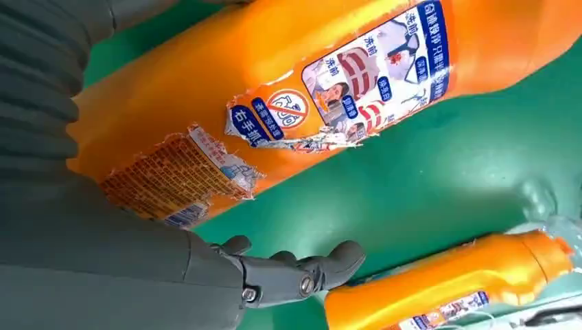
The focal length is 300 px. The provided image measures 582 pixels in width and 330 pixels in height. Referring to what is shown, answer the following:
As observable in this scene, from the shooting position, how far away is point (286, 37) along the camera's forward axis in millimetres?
103

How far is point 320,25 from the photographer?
101mm

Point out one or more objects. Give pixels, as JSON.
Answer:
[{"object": "orange bottle", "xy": [226, 75]}]
